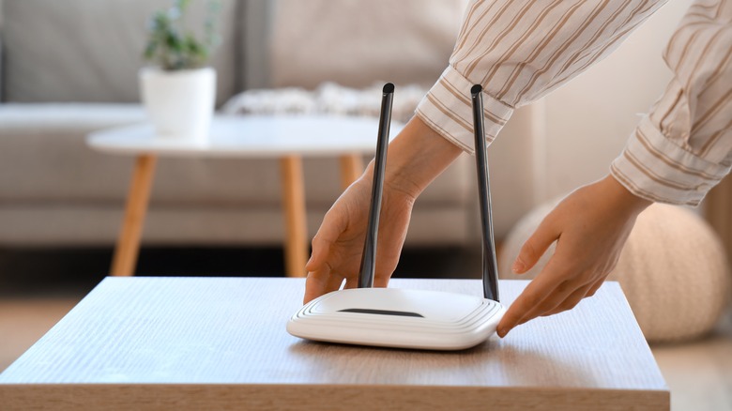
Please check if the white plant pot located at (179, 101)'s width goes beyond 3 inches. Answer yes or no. yes
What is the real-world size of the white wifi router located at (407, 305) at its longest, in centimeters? approx. 24.0 centimeters
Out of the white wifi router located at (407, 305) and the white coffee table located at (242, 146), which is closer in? the white wifi router
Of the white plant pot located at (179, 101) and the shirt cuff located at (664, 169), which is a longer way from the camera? the white plant pot
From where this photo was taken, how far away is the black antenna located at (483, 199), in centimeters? approx. 138.1 centimeters
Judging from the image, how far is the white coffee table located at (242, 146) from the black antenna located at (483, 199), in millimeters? approx. 944 millimeters
